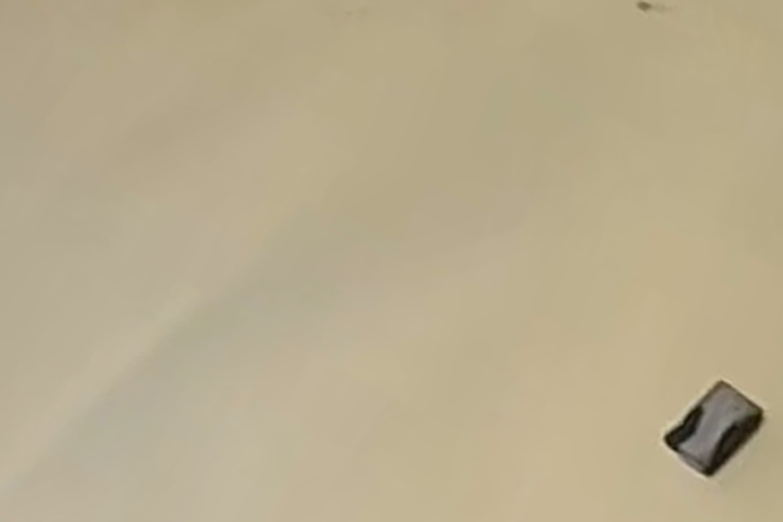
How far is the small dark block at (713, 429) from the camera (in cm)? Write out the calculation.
Edge pixels: (746, 395), (683, 462)
Actual size ≈ 2.2 cm
Size in the image = sqrt((746 - 683)^2 + (462 - 395)^2) = 92 px
Focal length ≈ 1380 px
Depth = focal length * actual size / size in the image = 1380 * 2.2 / 92 = 33.0 cm
